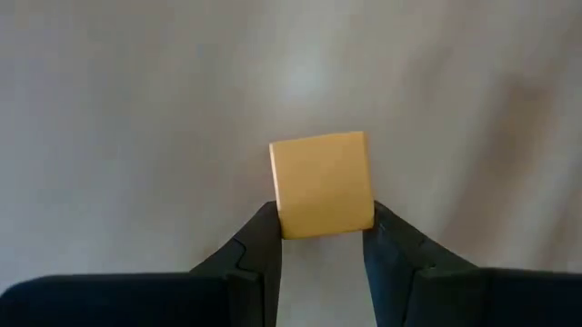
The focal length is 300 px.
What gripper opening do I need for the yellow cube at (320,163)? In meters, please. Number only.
0.028
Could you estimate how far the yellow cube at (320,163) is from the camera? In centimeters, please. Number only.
8.9
